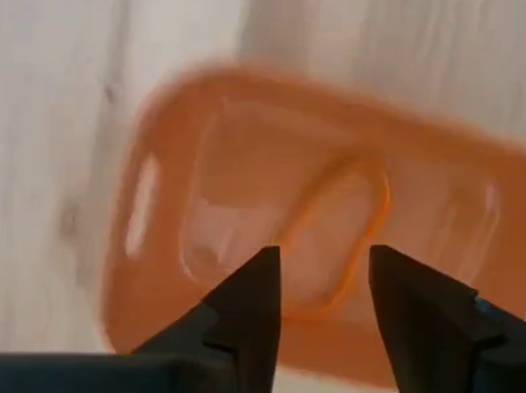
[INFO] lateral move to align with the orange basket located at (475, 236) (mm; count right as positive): 73
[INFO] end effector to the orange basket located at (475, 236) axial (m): 0.068
